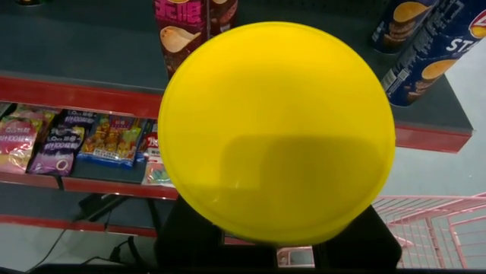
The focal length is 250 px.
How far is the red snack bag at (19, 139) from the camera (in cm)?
75.5
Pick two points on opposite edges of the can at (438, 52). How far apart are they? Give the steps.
Physical size ≈ 6.7 cm
Edge pixels: (419, 31), (451, 66)
Apparent size = √((451 − 419)² + (66 − 31)²) = 47 px
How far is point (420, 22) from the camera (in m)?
0.47
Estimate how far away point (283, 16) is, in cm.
54.9
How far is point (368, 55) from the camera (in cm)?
50.4
